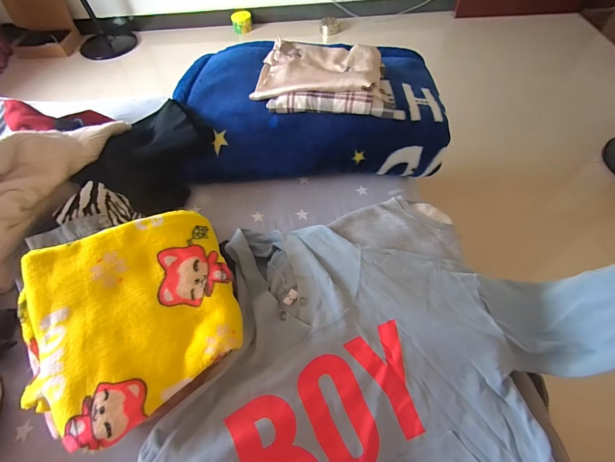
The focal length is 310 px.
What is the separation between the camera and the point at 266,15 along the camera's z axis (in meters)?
2.295

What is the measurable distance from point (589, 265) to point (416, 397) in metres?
1.479

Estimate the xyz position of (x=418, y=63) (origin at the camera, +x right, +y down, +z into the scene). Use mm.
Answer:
(318, -482, 889)

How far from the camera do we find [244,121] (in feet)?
2.342

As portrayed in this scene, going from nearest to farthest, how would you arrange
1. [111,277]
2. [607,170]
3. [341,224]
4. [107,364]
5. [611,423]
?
[107,364] → [111,277] → [341,224] → [611,423] → [607,170]

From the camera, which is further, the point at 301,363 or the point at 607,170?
the point at 607,170

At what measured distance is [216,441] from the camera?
0.406 m

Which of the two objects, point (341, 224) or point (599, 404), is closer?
point (341, 224)

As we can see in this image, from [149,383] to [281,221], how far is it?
420mm

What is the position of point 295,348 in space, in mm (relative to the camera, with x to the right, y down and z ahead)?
(-19, 186, 489)

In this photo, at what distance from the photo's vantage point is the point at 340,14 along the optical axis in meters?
2.258

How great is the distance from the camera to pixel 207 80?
79.3 cm

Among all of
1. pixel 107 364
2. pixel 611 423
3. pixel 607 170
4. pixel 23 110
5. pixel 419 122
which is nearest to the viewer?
pixel 107 364

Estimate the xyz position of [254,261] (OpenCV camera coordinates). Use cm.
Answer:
(-10.9, 6.2, 63.6)

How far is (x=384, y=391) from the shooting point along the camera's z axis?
1.556ft

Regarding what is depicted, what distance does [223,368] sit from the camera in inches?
19.07

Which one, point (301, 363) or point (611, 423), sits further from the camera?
point (611, 423)

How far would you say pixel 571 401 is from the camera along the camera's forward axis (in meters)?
1.379

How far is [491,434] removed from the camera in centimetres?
44.8

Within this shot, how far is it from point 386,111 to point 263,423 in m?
0.621

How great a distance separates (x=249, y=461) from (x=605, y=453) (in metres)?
1.756

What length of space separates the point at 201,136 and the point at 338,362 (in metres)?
0.555

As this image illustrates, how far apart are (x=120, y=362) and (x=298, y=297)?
27.2cm
